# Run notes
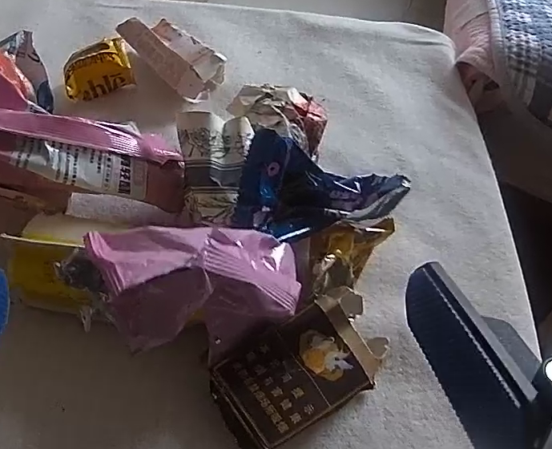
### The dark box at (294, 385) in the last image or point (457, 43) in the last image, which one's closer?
The dark box at (294, 385) in the last image, it seems.

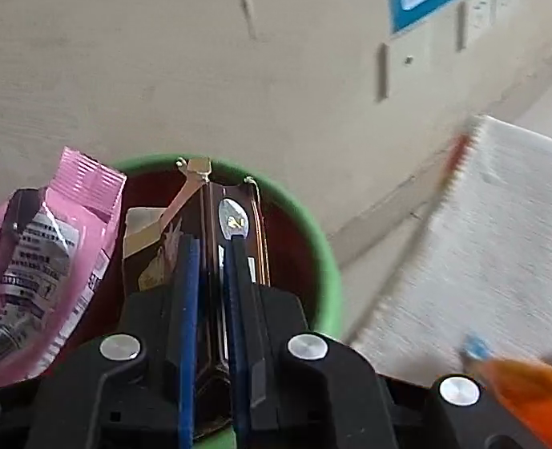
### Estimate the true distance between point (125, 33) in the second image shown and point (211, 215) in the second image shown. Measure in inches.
Just about 12.0 inches.

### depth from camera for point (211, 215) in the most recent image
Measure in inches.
Around 5.2 inches.

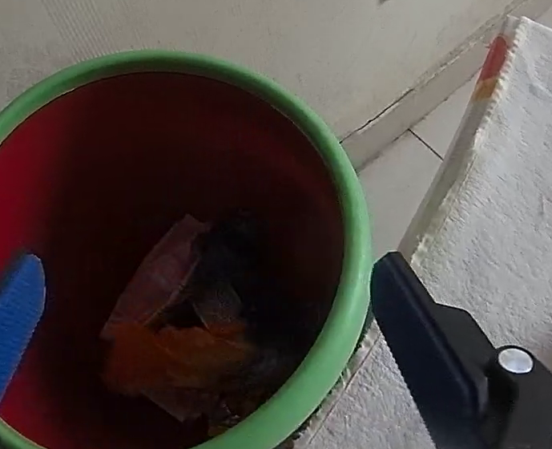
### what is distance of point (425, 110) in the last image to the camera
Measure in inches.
It's 31.6 inches away.

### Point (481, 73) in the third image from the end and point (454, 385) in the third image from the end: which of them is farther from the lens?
Point (481, 73) in the third image from the end, by depth.

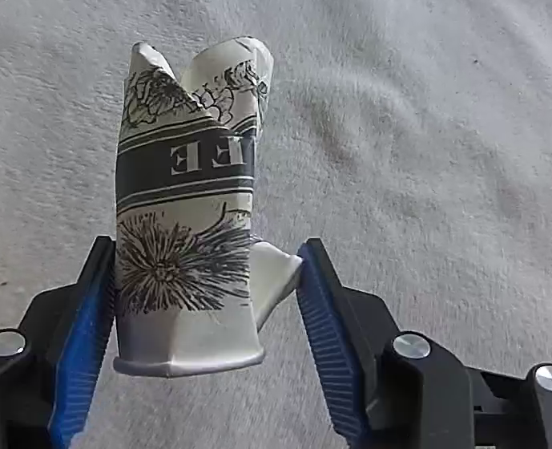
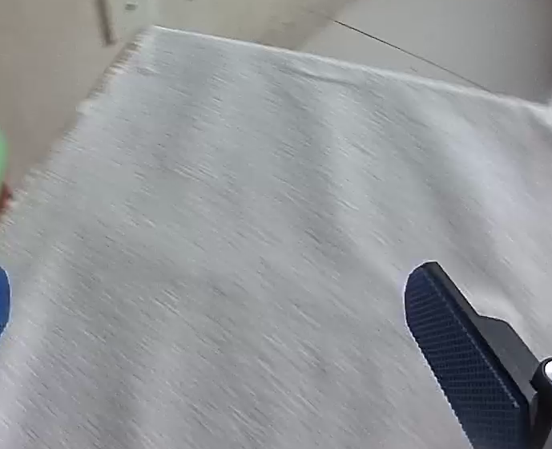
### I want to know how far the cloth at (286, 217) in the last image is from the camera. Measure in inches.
Somewhere near 12.9 inches.

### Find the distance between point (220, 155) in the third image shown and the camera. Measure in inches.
13.1 inches.

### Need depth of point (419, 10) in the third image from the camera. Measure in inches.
Point (419, 10) in the third image sits about 23.4 inches away.

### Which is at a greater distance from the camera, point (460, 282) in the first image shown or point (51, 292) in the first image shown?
The more distant is point (460, 282) in the first image shown.

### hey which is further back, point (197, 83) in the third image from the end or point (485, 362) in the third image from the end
The farther one is point (197, 83) in the third image from the end.

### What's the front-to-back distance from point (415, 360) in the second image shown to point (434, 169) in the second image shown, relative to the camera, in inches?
Around 22.5 inches, I think.

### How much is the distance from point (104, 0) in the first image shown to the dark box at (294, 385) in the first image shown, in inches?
Somewhere around 17.8 inches.

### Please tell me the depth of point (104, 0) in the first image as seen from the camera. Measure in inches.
Its depth is about 18.8 inches.

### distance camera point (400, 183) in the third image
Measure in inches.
It's roughly 30.5 inches from the lens.

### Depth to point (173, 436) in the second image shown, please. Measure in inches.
2.8 inches.

